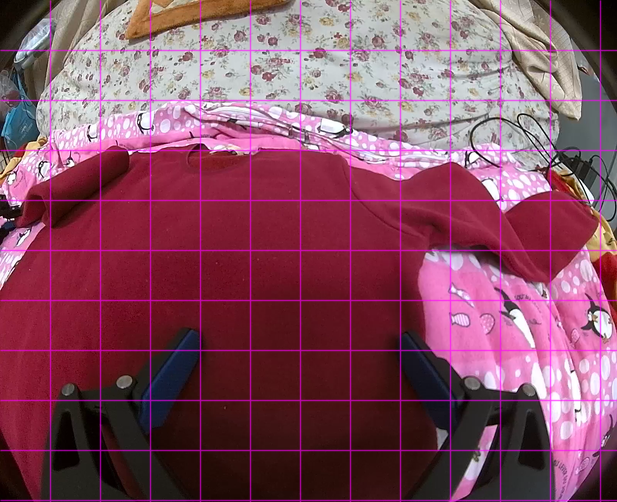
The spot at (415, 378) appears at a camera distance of 3.2 inches.
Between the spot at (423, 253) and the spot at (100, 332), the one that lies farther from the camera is the spot at (423, 253).
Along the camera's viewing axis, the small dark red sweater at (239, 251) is 5.4 inches out.
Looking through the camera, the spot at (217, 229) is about 6.0 inches away.
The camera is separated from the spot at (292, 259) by 5.3 inches.
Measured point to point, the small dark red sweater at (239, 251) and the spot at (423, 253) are 4.6 inches apart.
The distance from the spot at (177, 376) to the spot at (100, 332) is 2.5 inches.
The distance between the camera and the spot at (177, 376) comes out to 3.0 inches.
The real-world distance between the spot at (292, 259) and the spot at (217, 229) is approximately 2.3 inches.
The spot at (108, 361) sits 3.3 inches from the camera.
